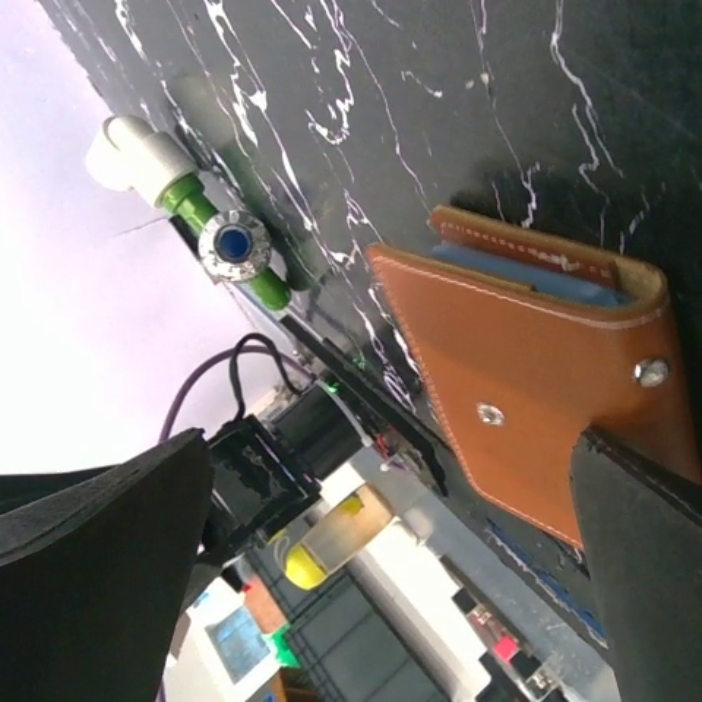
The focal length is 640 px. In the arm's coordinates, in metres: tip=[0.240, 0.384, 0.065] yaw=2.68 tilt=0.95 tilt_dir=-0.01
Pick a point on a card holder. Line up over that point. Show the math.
Card holder: at (544, 366)
Going straight down, the gripper lands at: (479, 367)
Gap right in the image ≈ 0.011 m
Gap up in the image ≈ 0.020 m
Image right, in the arm's axes = (cos(yaw), sin(yaw)) = (cos(2.68), sin(2.68)) = (-0.895, 0.445)
Image up, in the arm's axes = (-sin(yaw), cos(yaw)) = (-0.445, -0.895)
Move = gap right × image right + gap up × image up = 0.011 × (-0.895, 0.445) + 0.020 × (-0.445, -0.895) = (-0.019, -0.013) m
New position = tip + move = (0.240, 0.384) + (-0.019, -0.013) = (0.221, 0.371) m
Distance to move = √((-0.019)² + (-0.013)²) = 0.023 m
Lined up before the move (within 0.02 m)? 0.023 ≥ 0.02, so no
